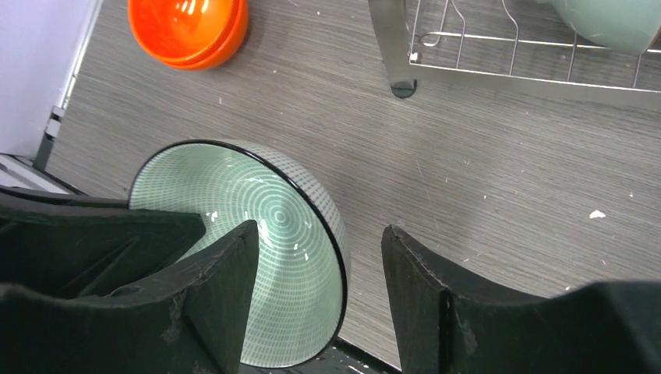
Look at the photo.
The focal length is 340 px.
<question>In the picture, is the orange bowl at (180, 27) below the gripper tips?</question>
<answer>No.</answer>
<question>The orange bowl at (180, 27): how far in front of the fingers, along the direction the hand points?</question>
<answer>The orange bowl at (180, 27) lies ahead of the gripper tips, along the gripper axis, by 26.1 cm.</answer>
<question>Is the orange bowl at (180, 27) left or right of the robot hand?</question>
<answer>Relative to my fingers, the orange bowl at (180, 27) is on my left.</answer>
